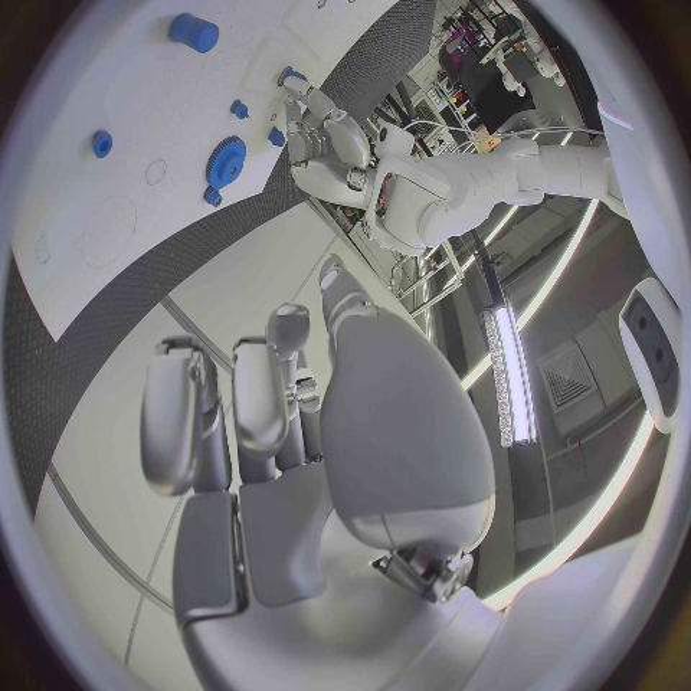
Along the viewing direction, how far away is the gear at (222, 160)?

17.7cm

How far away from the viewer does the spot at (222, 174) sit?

18.9cm

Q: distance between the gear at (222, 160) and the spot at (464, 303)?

338.1cm

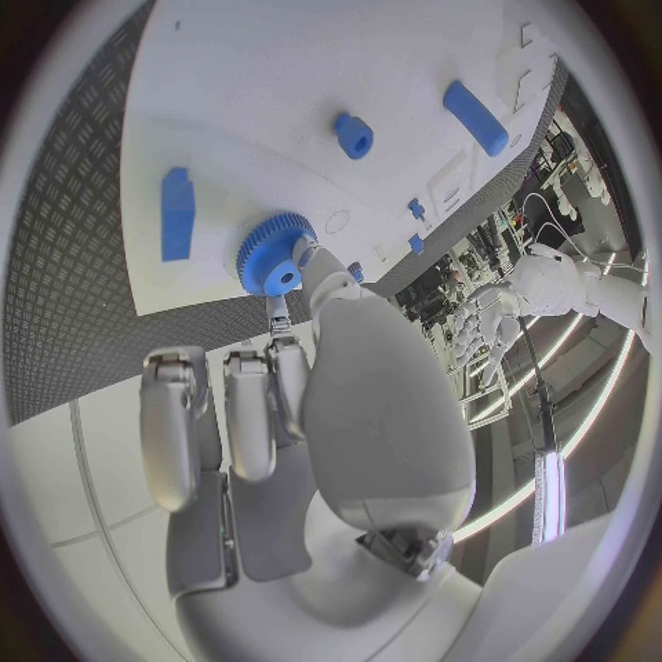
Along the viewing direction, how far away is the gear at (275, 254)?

11.4cm

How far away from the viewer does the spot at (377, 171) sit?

11.4cm

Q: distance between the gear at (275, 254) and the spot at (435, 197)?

19.3cm

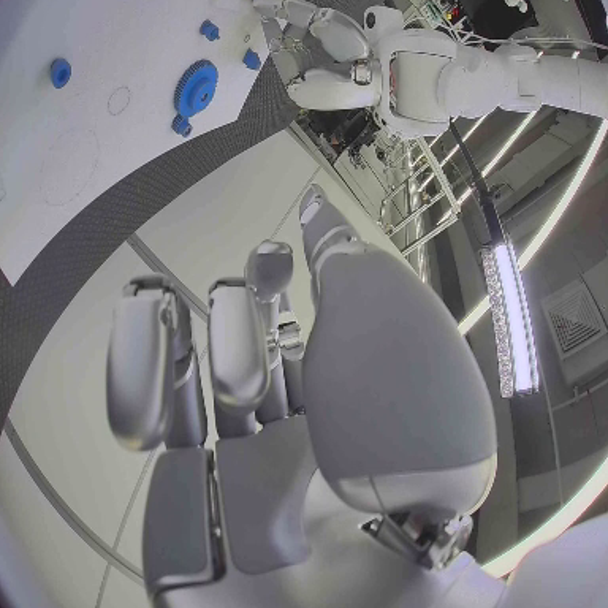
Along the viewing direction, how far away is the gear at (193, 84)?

17.9cm

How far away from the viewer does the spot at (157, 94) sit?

15.5cm

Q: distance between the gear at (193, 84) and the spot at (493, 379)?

266.7cm

